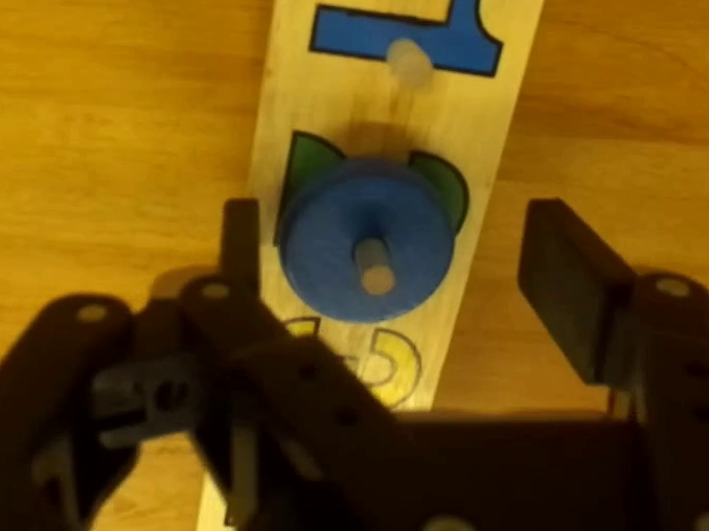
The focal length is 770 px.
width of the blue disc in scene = 1.4 inches
